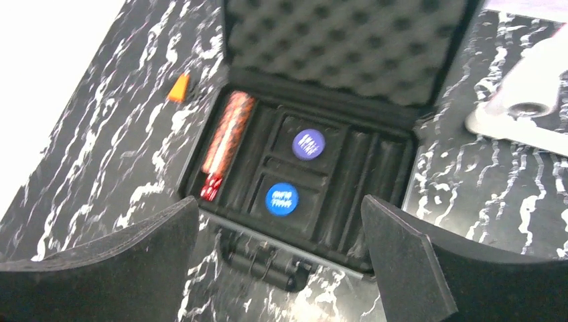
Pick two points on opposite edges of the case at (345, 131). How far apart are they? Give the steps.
Actual size ≈ 30.7 cm
Edges: (224, 84), (415, 158)
Size in pixels = sqrt((415 - 224)^2 + (158 - 84)^2) = 205 px
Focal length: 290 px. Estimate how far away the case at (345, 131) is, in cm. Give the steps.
Depth = focal length * actual size / size in pixels = 290 * 30.7 / 205 = 43.4 cm
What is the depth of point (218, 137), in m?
0.449
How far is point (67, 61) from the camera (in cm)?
58.1
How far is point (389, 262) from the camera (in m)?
0.111
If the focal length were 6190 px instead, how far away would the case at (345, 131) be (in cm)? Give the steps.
Depth = focal length * actual size / size in pixels = 6190 * 30.7 / 205 = 927.0 cm
